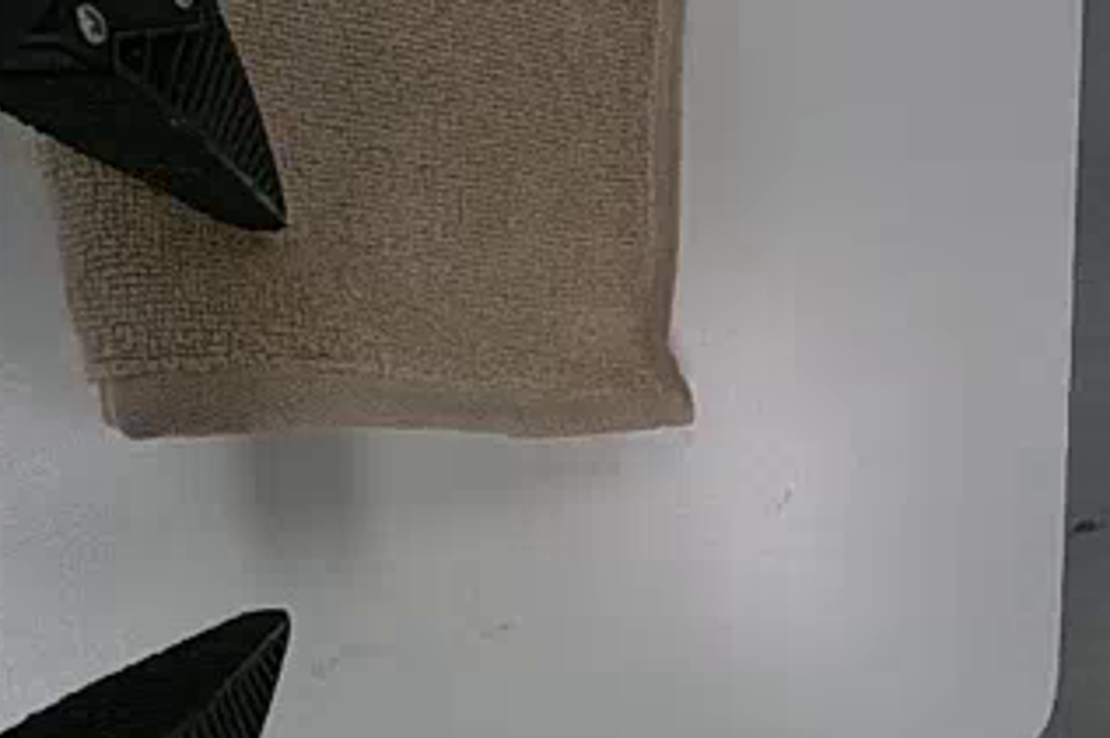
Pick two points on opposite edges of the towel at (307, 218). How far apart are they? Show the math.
Actual span ≈ 15.9 cm
Endpoints: (61, 218), (677, 218)
Span in pixels = 677 - 61 = 616 px
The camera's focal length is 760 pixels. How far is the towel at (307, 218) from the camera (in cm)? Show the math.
Depth = focal length × actual span / span in pixels = 760 × 15.9 / 616 = 19.6 cm
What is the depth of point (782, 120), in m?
0.26
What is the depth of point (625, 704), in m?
0.26
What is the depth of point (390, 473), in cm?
22.1
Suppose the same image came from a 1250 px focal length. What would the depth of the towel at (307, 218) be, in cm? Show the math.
Depth = focal length × actual span / span in pixels = 1250 × 15.9 / 616 = 32.3 cm
